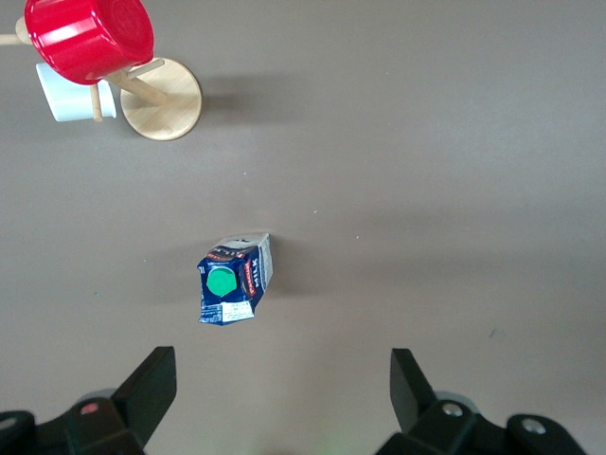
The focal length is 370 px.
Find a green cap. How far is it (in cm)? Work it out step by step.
Location: (222, 283)
Edge pixels: (206, 282), (236, 282)
Apparent span = 236 - 206 = 30 px
Actual span ~ 3.5 cm
Distance from the camera = focal length * actual span / apparent span = 370 * 3.5 / 30 = 43.2 cm
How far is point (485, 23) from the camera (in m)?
0.569
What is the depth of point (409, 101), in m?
0.586
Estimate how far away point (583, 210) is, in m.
0.617
